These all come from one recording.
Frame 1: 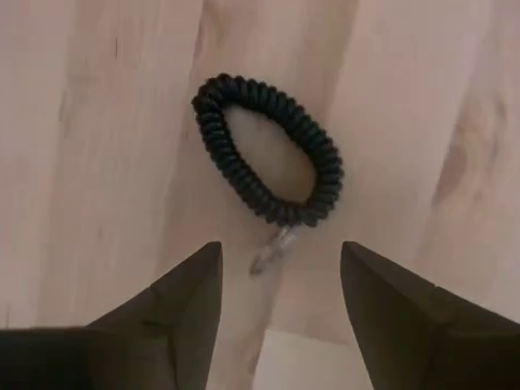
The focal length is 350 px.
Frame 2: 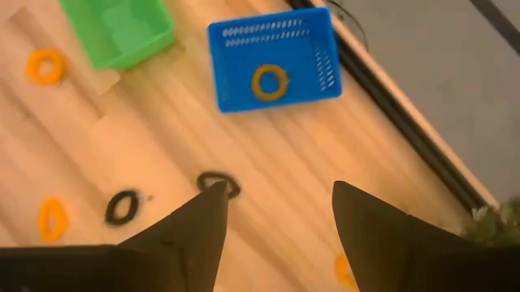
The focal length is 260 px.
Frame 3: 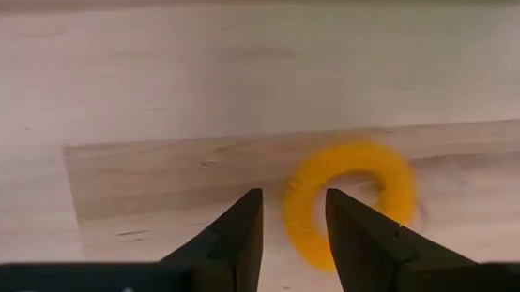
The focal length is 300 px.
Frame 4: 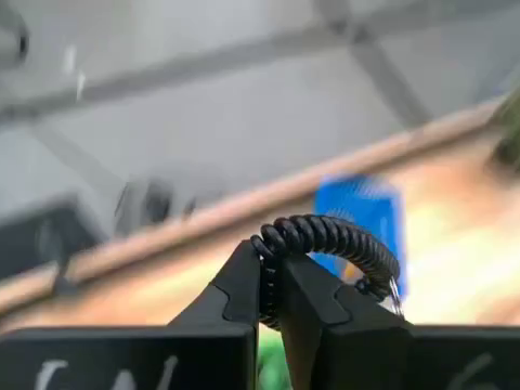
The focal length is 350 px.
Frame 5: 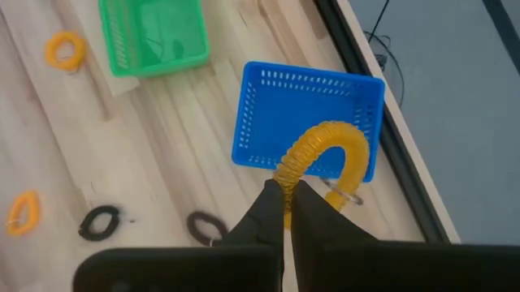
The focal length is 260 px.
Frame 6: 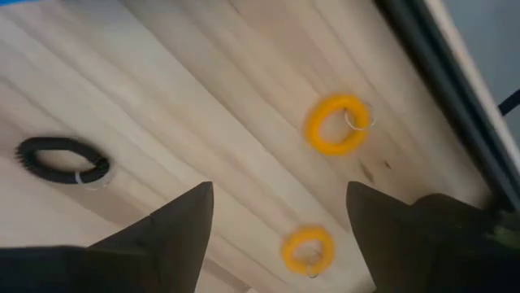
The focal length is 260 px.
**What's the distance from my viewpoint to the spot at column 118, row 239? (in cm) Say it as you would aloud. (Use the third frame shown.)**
twelve centimetres

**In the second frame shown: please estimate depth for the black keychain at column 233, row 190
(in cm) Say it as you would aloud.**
thirty-seven centimetres

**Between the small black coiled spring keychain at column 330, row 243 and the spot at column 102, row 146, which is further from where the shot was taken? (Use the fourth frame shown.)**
the spot at column 102, row 146

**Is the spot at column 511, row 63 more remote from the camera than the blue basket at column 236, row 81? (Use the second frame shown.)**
yes

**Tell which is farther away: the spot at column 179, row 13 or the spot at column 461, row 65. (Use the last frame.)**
the spot at column 461, row 65

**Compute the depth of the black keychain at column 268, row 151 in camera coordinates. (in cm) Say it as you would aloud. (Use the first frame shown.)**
thirteen centimetres

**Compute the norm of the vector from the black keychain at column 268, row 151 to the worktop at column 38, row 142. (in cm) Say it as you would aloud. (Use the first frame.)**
nine centimetres

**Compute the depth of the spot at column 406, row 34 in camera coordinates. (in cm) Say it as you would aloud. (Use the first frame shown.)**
twelve centimetres

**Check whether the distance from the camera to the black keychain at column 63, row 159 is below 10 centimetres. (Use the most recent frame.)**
no

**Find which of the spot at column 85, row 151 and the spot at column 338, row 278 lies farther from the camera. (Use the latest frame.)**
the spot at column 338, row 278

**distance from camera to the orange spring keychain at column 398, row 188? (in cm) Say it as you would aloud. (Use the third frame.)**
twelve centimetres

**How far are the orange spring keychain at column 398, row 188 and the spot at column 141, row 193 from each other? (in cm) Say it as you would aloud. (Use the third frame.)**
ten centimetres

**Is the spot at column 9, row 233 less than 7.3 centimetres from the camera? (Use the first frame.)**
no

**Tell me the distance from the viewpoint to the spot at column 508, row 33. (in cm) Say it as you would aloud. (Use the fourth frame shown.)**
two hundred thirty-eight centimetres

